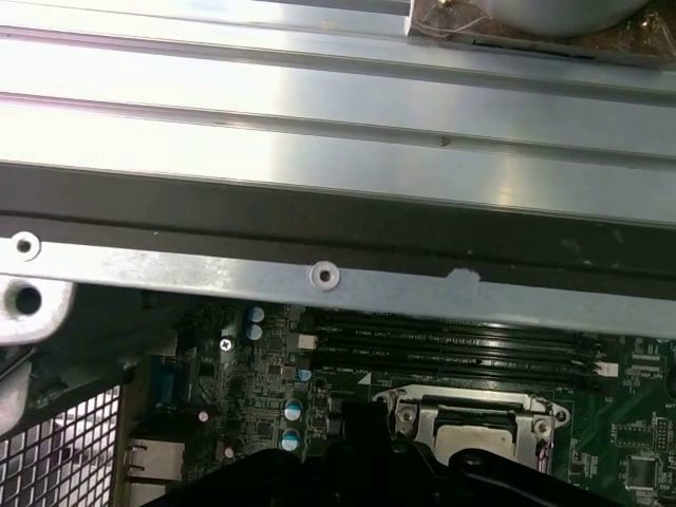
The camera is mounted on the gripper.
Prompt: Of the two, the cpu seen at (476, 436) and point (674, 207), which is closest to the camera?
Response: the cpu seen at (476, 436)

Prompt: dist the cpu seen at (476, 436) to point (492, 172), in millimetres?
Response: roughly 147 mm

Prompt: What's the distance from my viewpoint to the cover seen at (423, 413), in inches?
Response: roughly 8.2 in

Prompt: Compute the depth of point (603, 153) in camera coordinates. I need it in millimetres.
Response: roughly 248 mm

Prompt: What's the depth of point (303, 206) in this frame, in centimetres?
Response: roughly 6.9 cm

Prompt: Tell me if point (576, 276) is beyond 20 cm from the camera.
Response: no

